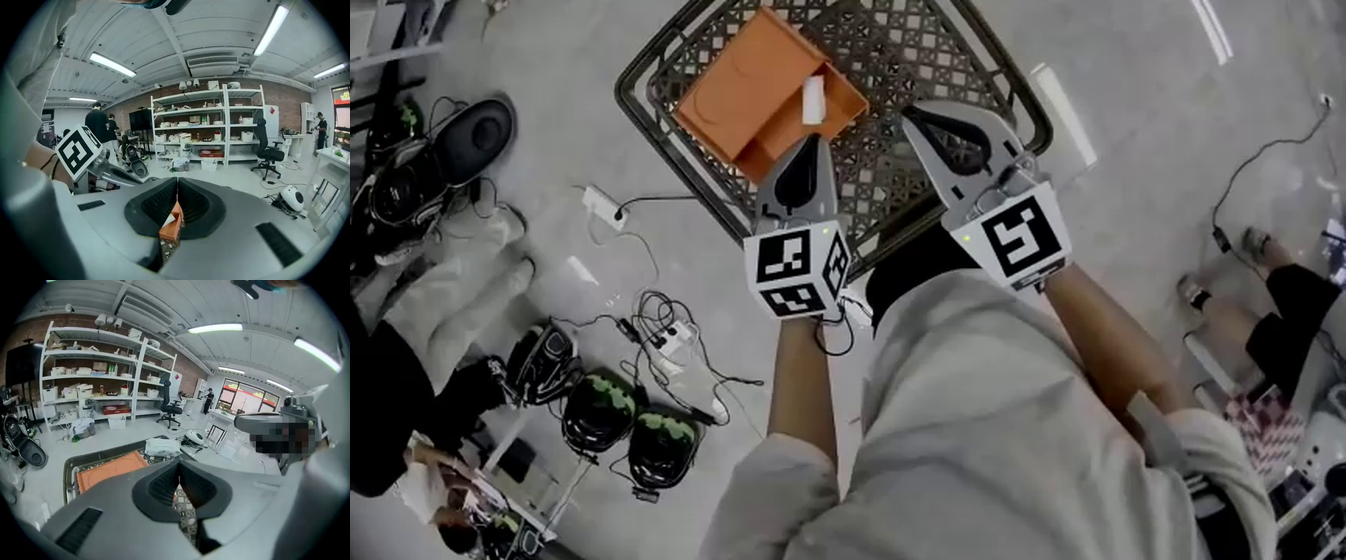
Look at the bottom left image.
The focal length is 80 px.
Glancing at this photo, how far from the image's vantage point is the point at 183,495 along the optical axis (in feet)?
0.89

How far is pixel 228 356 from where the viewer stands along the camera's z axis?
2.44 metres

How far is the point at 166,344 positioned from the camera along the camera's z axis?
2.25 m

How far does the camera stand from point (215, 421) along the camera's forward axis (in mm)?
1780

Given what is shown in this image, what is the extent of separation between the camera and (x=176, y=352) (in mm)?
2685

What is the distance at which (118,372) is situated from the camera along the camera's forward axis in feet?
5.68

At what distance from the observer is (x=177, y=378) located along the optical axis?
2.56 meters

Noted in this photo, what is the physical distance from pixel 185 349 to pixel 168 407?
224.1cm

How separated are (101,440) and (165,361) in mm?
2926

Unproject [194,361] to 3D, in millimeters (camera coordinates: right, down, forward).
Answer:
(783, -2647, 3233)

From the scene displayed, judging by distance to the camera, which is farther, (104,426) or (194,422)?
(194,422)

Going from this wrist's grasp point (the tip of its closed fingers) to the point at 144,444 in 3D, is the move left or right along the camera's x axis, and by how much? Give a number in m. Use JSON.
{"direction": "left", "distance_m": 0.207}

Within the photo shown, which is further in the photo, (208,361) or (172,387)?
(208,361)

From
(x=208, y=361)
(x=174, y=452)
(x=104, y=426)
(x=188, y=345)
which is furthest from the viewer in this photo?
(x=208, y=361)

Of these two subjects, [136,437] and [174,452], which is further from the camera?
[136,437]

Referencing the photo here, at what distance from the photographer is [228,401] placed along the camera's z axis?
4.82 m

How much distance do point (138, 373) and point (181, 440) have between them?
178.2cm

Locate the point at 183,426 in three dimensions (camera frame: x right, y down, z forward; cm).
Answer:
(20.8, 21.0, 243.4)

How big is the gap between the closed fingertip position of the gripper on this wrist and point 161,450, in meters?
0.33

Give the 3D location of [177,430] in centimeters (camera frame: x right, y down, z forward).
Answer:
(2.6, 28.5, 213.5)

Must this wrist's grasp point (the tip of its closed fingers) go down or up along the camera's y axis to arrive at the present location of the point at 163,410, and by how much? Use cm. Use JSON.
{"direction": "up", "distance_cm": 30.2}

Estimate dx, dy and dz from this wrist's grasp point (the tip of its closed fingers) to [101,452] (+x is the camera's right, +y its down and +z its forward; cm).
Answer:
(-38.6, 11.1, 21.0)

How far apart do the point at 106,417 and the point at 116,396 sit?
1.719 feet

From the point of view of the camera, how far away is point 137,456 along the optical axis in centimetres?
30.5

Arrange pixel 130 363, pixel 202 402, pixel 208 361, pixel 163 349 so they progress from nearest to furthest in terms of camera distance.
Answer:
1. pixel 130 363
2. pixel 163 349
3. pixel 208 361
4. pixel 202 402

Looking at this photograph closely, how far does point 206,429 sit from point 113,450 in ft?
8.69

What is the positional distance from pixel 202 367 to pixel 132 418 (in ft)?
13.41
